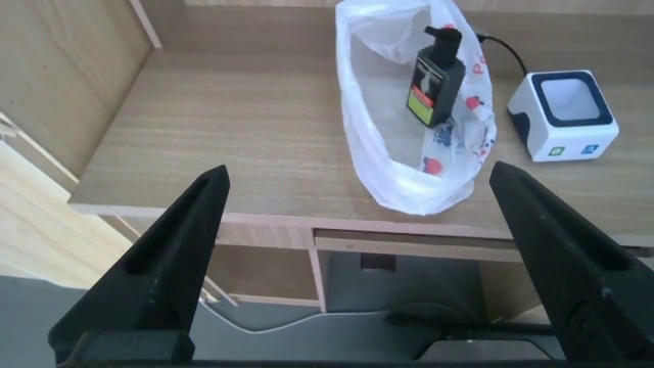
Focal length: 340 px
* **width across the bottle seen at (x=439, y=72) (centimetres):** 6.2
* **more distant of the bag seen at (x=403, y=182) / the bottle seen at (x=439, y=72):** bottle
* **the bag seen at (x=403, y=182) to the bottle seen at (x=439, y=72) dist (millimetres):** 165
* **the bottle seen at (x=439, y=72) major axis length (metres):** 0.128
